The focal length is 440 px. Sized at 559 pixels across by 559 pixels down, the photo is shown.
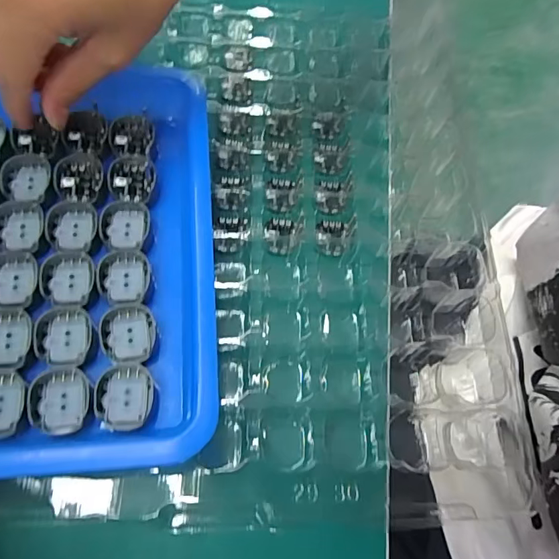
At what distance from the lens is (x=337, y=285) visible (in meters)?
0.27

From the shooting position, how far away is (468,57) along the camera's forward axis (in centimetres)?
145.5

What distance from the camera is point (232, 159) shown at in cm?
29.9

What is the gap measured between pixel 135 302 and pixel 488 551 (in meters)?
0.32

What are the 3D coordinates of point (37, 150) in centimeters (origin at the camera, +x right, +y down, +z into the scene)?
(-13.5, -7.1, 24.5)

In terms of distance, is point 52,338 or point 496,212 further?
point 496,212

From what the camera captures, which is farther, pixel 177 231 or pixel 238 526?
pixel 177 231

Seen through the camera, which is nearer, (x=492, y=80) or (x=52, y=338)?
(x=52, y=338)

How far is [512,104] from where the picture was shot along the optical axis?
1.37 metres

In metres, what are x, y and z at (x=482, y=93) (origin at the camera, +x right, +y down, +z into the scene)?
(0.610, -0.557, 1.389)

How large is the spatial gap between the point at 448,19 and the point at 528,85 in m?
0.34

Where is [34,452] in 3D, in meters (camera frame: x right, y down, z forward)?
(-0.098, 0.069, 0.170)

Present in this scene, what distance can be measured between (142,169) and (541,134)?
4.541ft

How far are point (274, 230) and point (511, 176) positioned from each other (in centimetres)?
119.9

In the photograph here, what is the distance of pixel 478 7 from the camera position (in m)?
1.49

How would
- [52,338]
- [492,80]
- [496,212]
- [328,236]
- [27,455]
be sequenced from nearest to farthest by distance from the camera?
[27,455] < [52,338] < [328,236] < [496,212] < [492,80]

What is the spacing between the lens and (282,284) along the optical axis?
0.27 m

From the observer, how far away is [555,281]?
309 millimetres

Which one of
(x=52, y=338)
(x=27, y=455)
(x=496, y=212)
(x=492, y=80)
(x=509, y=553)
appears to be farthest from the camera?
(x=492, y=80)

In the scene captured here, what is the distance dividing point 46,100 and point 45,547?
0.21 metres

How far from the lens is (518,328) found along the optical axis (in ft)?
1.24

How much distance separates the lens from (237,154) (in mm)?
300

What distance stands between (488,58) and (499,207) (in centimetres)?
56.1
